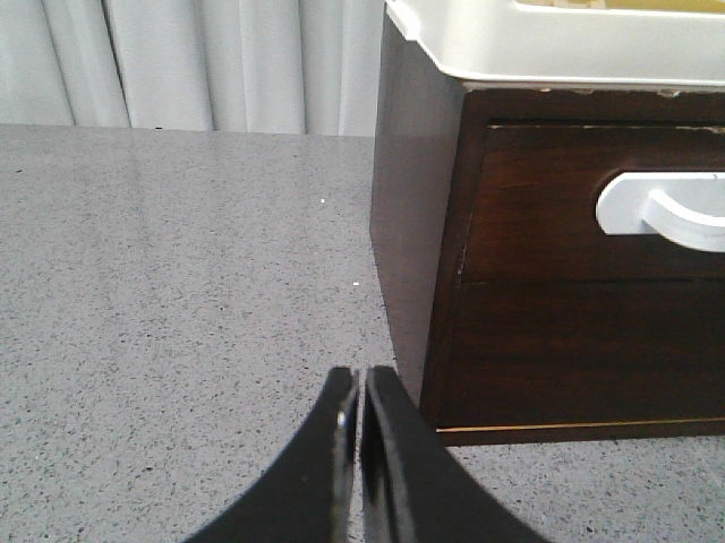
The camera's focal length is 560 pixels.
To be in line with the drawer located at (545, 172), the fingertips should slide 8.1 cm to the right.
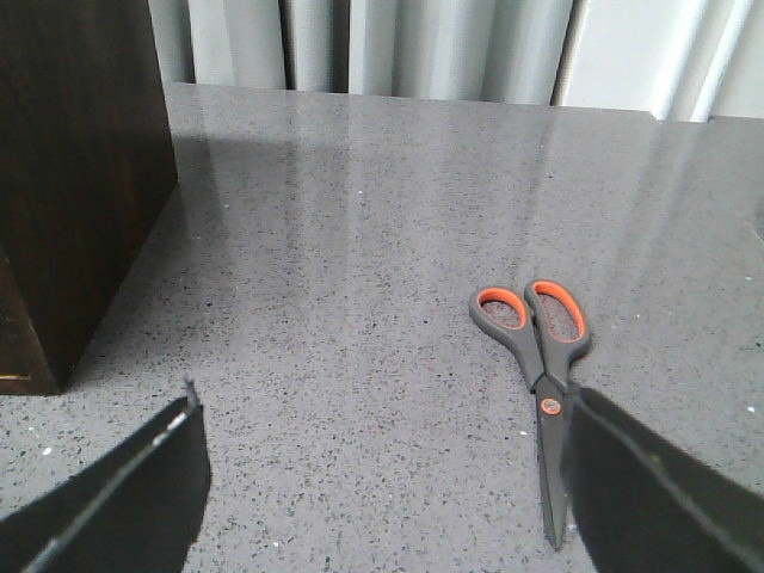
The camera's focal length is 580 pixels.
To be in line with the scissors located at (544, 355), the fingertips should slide 10.1 cm to the right.
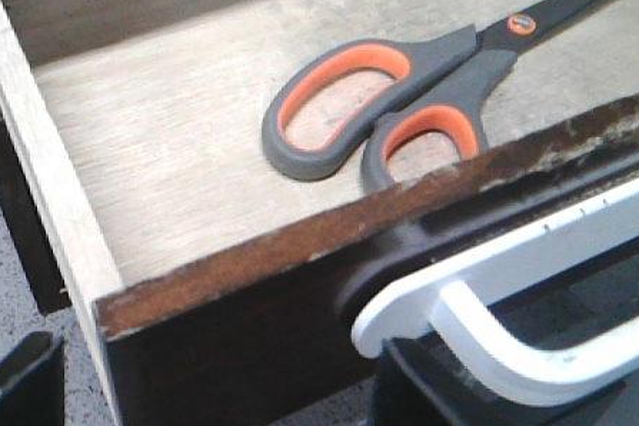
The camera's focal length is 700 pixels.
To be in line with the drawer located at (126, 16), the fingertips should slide 3.8 cm to the left.
